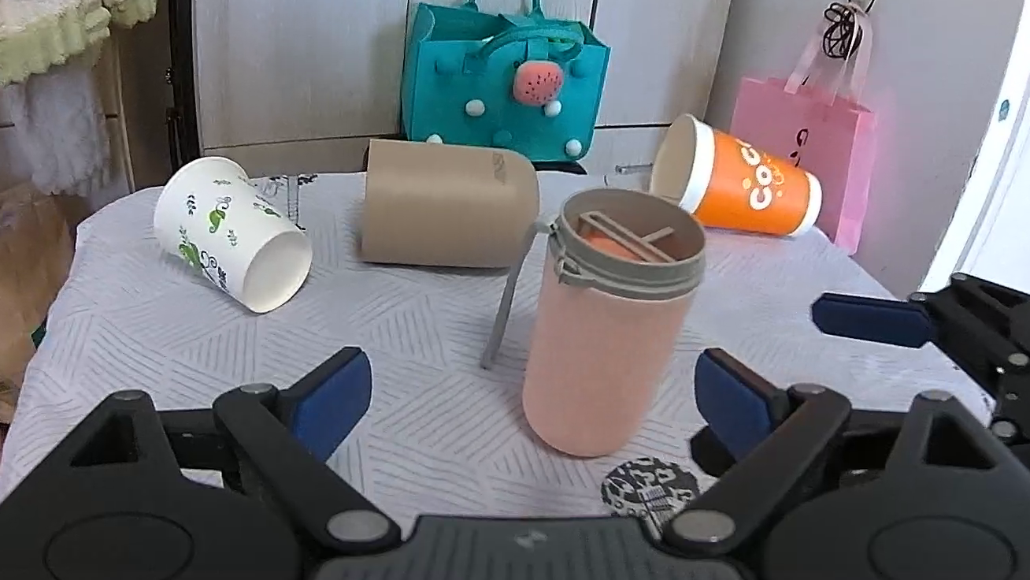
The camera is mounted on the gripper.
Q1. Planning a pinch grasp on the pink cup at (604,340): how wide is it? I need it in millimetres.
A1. About 56 millimetres.

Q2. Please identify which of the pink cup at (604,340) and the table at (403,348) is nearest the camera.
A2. The pink cup.

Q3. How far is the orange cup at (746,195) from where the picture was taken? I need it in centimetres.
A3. About 43.7 centimetres.

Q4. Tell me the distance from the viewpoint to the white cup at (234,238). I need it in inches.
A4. About 10.9 inches.

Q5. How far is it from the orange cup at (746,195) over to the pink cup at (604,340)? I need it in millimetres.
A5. About 274 millimetres.

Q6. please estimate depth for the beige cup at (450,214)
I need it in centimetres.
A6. About 33.2 centimetres.

